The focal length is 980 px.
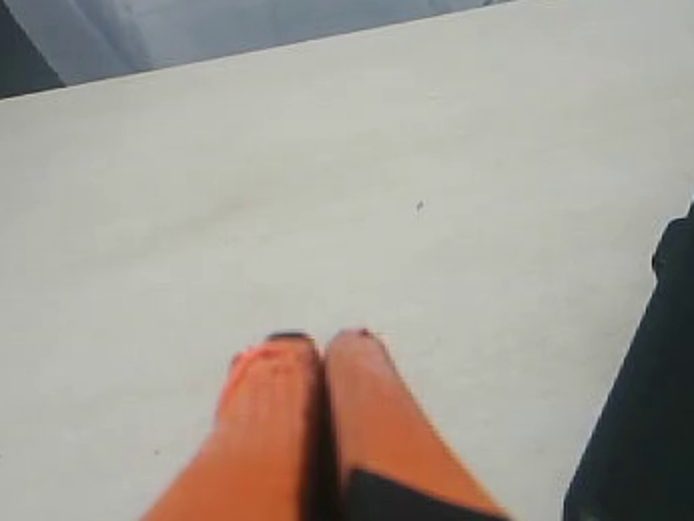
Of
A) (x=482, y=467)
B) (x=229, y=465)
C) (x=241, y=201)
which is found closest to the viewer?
(x=229, y=465)

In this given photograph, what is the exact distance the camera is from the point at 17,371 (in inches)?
17.78

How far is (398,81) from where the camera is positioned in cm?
61.8

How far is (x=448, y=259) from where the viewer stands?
1.529ft

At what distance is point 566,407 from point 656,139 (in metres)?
0.193

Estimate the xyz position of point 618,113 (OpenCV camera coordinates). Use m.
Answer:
(0.149, -0.081, 0.542)

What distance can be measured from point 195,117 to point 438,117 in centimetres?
16.1

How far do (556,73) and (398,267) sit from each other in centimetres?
19.7

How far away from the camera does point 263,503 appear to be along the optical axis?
82 millimetres

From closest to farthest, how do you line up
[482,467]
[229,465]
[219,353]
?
1. [229,465]
2. [482,467]
3. [219,353]

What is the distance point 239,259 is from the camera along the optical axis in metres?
0.495

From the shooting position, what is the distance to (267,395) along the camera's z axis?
0.328 feet

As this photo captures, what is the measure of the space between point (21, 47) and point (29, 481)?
0.526 meters

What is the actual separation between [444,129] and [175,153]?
163mm

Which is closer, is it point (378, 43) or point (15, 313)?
point (15, 313)

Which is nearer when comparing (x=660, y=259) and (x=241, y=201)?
(x=660, y=259)

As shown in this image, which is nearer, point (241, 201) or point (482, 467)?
point (482, 467)

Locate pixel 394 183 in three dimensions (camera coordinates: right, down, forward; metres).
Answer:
(0.025, -0.041, 0.525)

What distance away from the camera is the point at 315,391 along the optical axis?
0.335 ft

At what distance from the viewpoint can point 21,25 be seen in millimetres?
783

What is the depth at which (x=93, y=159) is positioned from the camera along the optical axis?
1.975ft

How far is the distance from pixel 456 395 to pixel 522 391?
0.025 metres

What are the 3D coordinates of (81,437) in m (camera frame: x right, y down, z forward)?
(-0.109, 0.072, 0.413)
